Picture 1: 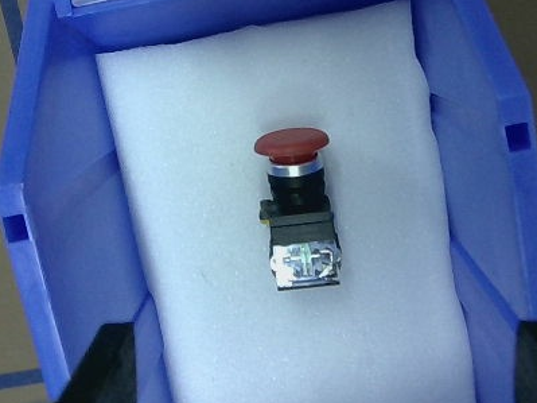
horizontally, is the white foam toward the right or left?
Right.
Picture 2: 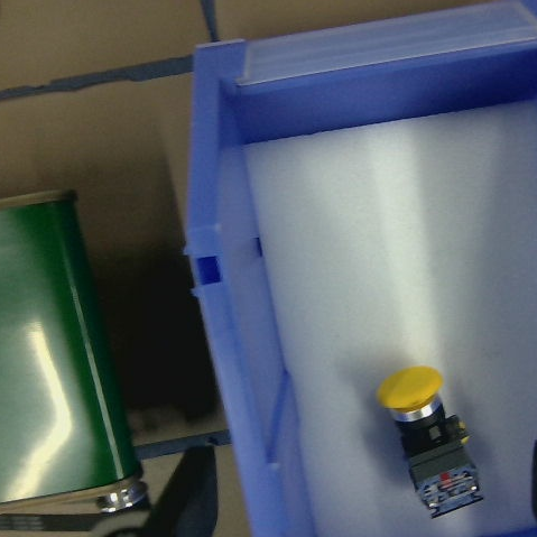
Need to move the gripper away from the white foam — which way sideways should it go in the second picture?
Left.
